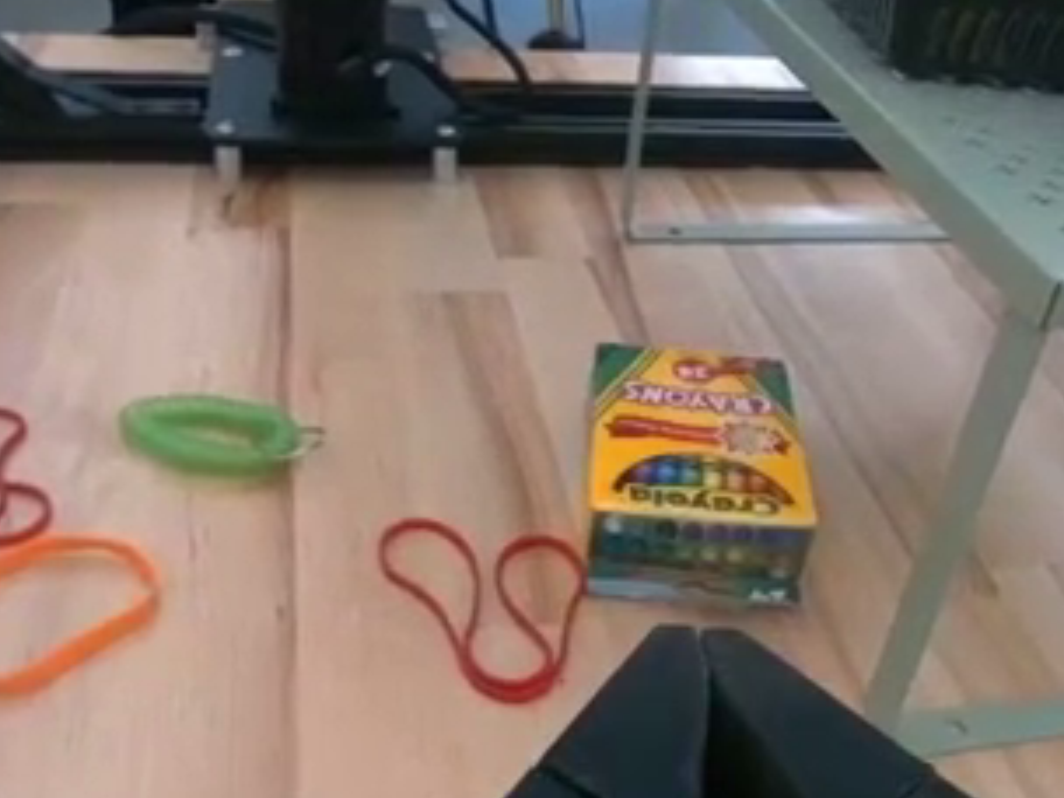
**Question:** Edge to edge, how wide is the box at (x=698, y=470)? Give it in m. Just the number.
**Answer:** 0.074

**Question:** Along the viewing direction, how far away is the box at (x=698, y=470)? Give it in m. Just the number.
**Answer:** 0.376

